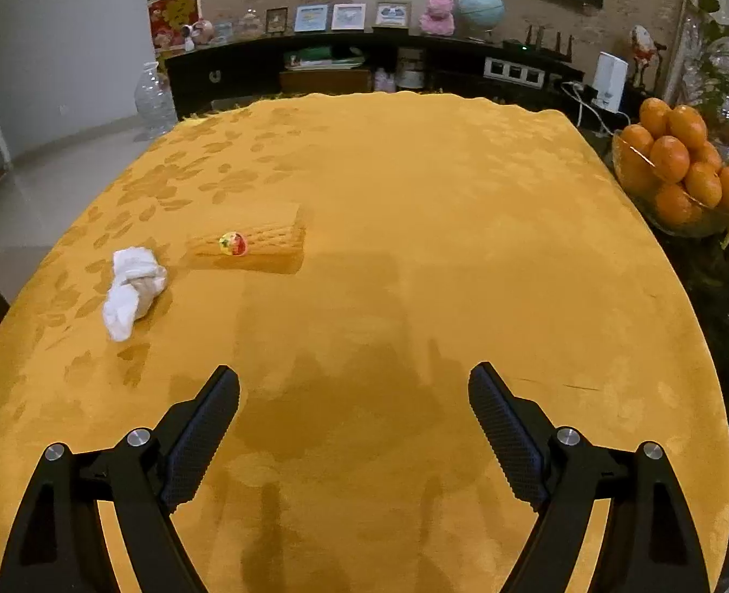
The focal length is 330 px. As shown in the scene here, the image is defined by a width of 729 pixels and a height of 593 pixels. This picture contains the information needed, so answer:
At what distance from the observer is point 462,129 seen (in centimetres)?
36.9

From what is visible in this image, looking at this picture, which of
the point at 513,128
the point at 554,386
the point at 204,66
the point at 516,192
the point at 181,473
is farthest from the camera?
the point at 204,66

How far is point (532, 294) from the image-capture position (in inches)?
7.59

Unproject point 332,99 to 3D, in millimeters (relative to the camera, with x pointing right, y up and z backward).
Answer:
(-46, 291, -434)

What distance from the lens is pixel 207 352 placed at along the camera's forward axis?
163 mm

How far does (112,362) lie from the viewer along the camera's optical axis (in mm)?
152

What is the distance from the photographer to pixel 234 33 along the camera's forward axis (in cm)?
98.3

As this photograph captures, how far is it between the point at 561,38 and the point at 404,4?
0.717 m

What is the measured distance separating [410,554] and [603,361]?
14.8cm

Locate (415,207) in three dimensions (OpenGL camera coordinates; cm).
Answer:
(3.9, 6.8, -24.9)

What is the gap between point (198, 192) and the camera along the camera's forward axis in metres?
0.267

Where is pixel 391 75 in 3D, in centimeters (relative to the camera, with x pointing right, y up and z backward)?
(12.1, 93.2, -119.4)

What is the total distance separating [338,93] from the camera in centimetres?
113.8

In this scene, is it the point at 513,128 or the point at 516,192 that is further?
the point at 513,128

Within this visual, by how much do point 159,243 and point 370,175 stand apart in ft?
0.610

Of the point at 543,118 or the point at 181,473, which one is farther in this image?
the point at 543,118

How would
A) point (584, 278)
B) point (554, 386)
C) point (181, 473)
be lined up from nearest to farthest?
point (181, 473)
point (554, 386)
point (584, 278)

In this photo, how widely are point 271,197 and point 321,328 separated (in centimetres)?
13.7

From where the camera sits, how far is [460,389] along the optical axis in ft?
0.503

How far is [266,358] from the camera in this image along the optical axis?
0.163 metres

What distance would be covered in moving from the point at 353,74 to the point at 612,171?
42.90 inches

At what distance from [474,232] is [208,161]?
0.274m

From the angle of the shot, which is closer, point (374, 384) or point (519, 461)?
point (519, 461)
